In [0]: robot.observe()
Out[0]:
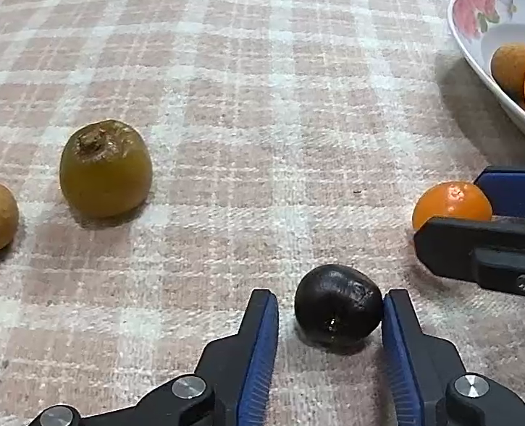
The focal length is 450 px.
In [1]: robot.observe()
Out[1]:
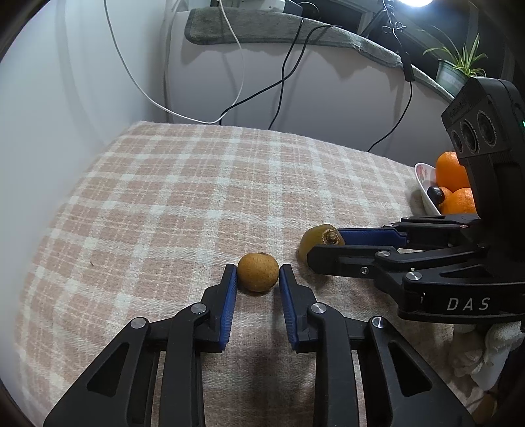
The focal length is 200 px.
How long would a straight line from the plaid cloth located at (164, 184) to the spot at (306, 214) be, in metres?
around 0.130 m
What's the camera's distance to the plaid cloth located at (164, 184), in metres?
around 0.168 m
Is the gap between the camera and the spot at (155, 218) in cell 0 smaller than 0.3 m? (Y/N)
Y
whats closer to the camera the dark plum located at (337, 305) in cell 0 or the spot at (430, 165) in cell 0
the dark plum located at (337, 305) in cell 0
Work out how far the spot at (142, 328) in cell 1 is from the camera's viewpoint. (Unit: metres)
around 0.060 m
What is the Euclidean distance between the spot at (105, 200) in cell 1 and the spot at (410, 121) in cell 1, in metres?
around 0.605 m
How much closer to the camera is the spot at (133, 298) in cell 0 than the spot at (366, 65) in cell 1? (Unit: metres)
0.146 m
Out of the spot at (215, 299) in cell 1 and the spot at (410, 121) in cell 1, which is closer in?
the spot at (215, 299) in cell 1
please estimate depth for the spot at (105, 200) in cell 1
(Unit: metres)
around 0.145 m
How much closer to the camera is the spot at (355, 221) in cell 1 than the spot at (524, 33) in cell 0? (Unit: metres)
0.054 m
